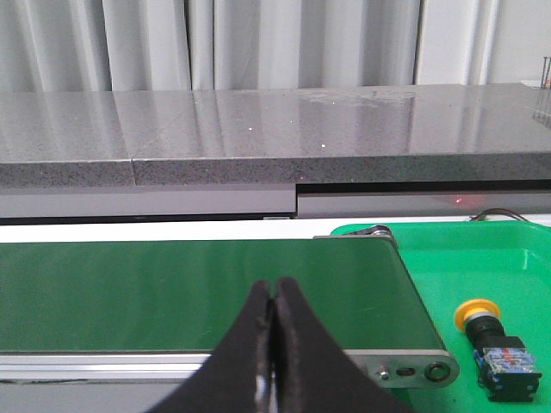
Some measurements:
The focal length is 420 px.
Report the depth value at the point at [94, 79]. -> 114.0 cm.
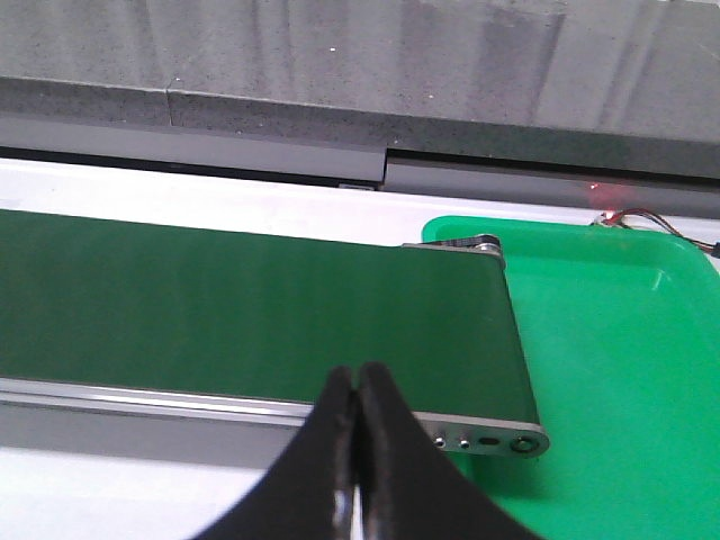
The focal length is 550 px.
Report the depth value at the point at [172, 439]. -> 34.7 cm.
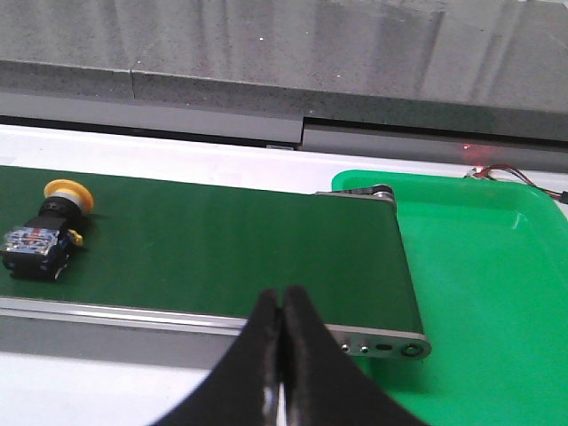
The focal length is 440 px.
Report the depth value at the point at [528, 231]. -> 51.3 cm.
